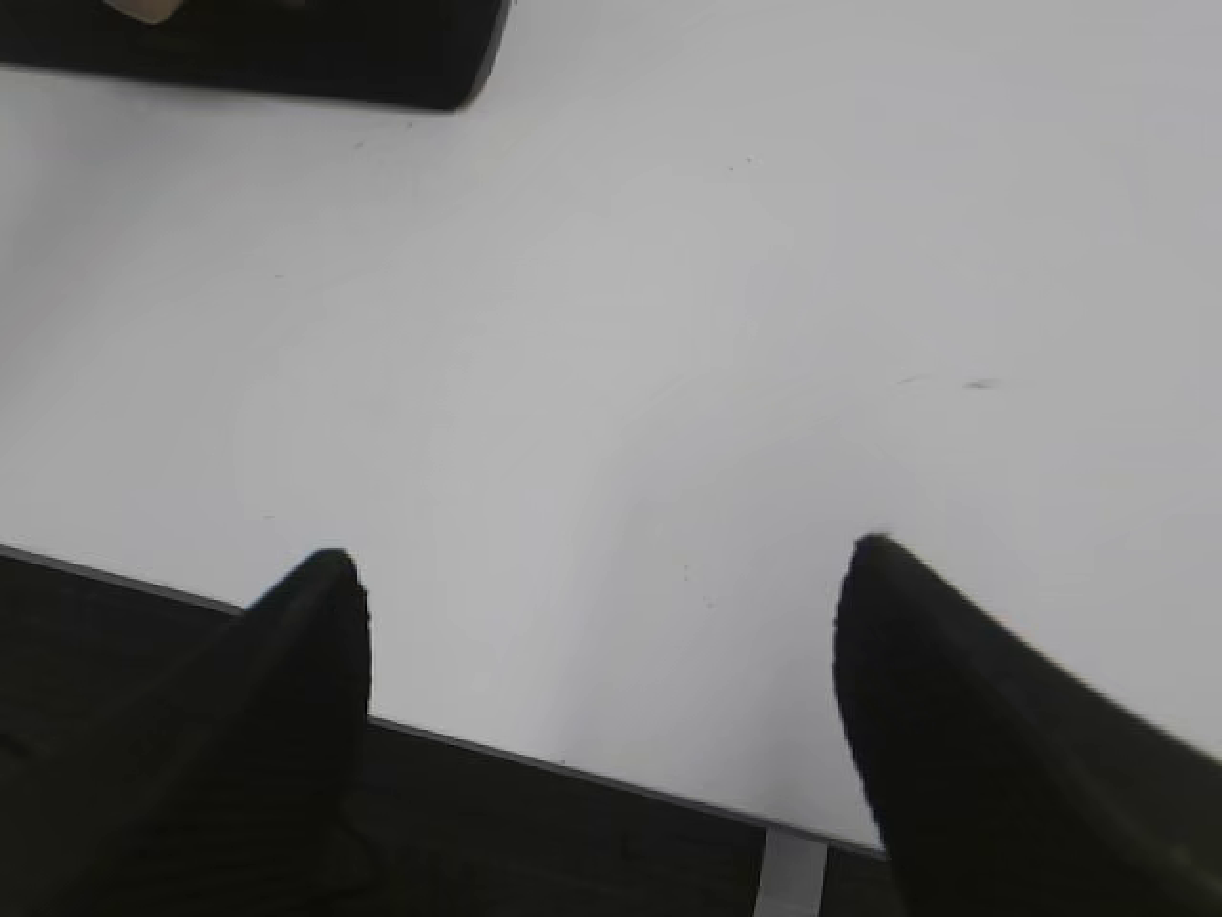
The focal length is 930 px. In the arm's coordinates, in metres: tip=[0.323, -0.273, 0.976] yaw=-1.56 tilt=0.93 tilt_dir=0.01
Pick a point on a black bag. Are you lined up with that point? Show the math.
Black bag: pixel (287, 50)
Going straight down, the gripper lands at: (597, 805)
Offset right in the image ≈ -0.139 m
Offset up in the image ≈ 0.319 m
Image right, in the arm's axes = (cos(yaw), sin(yaw)) = (cos(-1.56), sin(-1.56)) = (0.011, -1.000)
Image up, in the arm's axes = (-sin(yaw), cos(yaw)) = (1.000, 0.011)
Move = offset right × image right + offset up × image up = -0.139 × (0.011, -1.000) + 0.319 × (1.000, 0.011) = (0.317, 0.143) m
New position = tip + move = (0.323, -0.273) + (0.317, 0.143) = (0.640, -0.130) m
Distance to move = √(0.317² + 0.143²) = 0.348 m
Lined up (within 0.02 m)? 0.348 ≥ 0.02, so no
